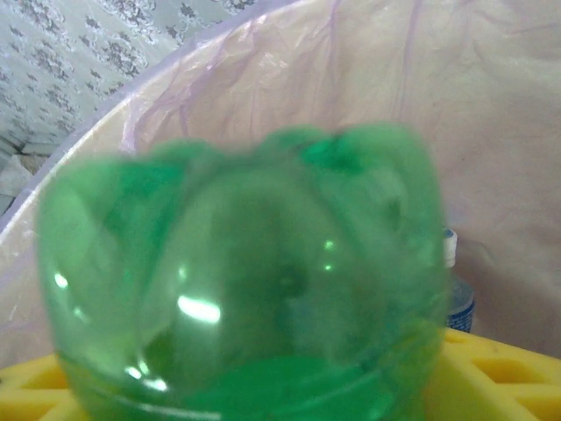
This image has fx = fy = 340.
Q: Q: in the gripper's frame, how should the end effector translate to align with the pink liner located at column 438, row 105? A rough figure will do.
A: right 7 centimeters / up 5 centimeters
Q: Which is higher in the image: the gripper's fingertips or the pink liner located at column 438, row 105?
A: the pink liner located at column 438, row 105
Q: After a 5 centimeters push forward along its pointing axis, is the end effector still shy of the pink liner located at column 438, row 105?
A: yes
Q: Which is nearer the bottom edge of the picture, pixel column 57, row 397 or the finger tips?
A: pixel column 57, row 397
